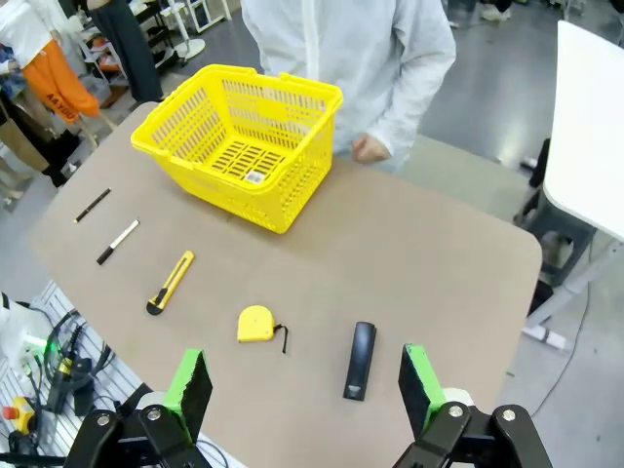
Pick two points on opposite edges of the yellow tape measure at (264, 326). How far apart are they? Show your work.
Actual size ~ 5.4 cm
Edge pixels: (261, 340), (268, 309)
Size in the image = sqrt((268 - 261)**2 + (340 - 309)**2) = 32 px
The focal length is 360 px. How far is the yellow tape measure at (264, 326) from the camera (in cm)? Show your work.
Depth = focal length * actual size / size in the image = 360 * 5.4 / 32 = 60.8 cm
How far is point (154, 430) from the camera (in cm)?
8.3
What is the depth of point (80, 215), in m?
0.813
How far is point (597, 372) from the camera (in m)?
1.115
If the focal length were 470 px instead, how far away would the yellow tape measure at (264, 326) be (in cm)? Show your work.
Depth = focal length * actual size / size in the image = 470 * 5.4 / 32 = 79.3 cm
